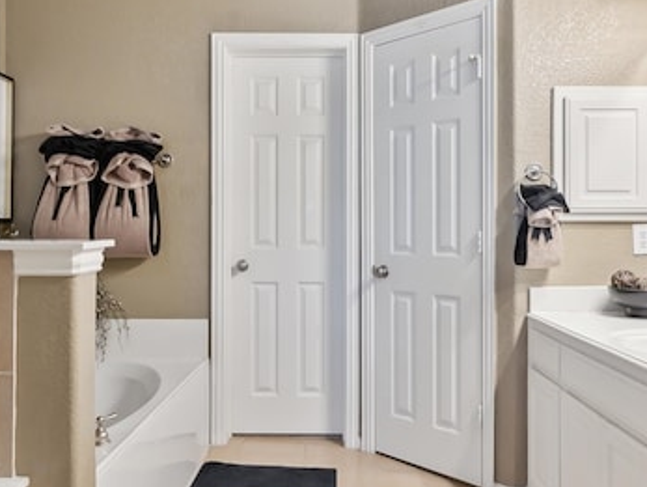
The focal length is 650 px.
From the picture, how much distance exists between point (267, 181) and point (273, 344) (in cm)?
86

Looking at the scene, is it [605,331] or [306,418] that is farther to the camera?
[306,418]

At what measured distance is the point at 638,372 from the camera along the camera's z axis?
1653 millimetres

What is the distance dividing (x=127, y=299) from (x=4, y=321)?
184 cm

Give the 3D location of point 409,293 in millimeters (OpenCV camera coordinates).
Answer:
(401, 235, 3057)

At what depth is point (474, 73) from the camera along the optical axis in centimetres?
279

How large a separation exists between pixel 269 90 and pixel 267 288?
1.04 m

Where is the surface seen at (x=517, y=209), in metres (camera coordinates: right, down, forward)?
(0.79, -0.14, 2.68)

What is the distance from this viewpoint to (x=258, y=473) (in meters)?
2.95

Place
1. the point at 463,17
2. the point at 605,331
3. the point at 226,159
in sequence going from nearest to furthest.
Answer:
1. the point at 605,331
2. the point at 463,17
3. the point at 226,159

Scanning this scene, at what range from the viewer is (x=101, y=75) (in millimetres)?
3393

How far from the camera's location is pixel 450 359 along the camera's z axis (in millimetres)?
2896

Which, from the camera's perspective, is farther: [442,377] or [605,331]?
[442,377]

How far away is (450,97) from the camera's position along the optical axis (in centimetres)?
288

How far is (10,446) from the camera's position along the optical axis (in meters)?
1.56

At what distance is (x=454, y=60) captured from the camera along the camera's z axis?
9.40ft

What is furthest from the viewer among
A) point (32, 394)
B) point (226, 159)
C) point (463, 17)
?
point (226, 159)

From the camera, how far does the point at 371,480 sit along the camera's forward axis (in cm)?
288

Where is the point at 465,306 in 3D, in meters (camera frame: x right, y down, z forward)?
(0.61, 0.27, 2.83)

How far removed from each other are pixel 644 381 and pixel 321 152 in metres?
2.14

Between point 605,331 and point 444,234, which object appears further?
point 444,234

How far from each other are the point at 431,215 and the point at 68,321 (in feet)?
5.92

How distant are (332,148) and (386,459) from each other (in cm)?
158
